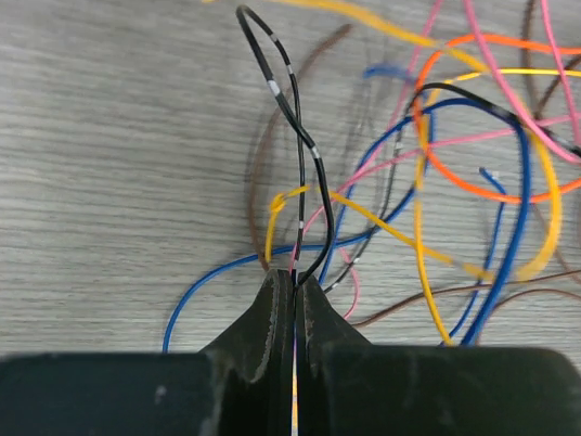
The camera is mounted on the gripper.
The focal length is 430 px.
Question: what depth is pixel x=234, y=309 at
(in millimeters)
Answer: 162 mm.

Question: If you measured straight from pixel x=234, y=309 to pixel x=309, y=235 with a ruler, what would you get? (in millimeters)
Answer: 40 mm.

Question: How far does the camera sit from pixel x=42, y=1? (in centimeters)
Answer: 11.7 cm.

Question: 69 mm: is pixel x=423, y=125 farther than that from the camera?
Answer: Yes.

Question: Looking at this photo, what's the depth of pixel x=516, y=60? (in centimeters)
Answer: 15.4 cm.

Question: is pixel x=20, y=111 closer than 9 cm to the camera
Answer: No.

